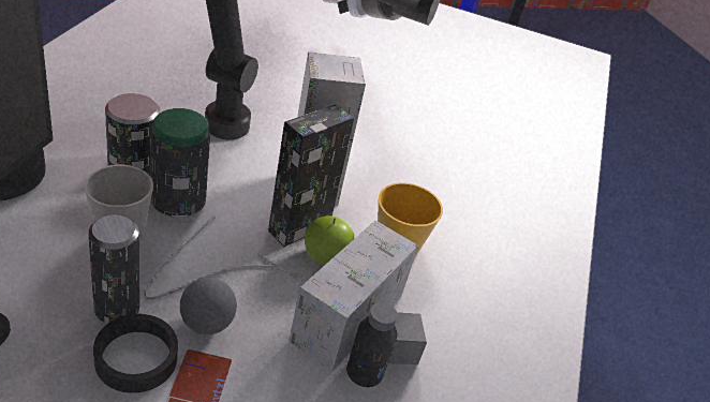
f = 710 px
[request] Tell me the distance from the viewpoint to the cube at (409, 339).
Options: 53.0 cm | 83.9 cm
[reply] 83.9 cm
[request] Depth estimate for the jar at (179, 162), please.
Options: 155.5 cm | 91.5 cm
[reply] 91.5 cm
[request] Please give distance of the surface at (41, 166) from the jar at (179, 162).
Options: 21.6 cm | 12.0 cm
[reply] 21.6 cm
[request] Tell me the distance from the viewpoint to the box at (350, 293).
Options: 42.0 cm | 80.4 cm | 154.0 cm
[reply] 80.4 cm
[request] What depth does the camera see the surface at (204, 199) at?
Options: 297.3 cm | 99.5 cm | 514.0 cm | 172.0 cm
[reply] 99.5 cm
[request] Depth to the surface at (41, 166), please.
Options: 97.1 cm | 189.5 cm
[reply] 97.1 cm
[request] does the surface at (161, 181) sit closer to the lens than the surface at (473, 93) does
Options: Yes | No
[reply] Yes
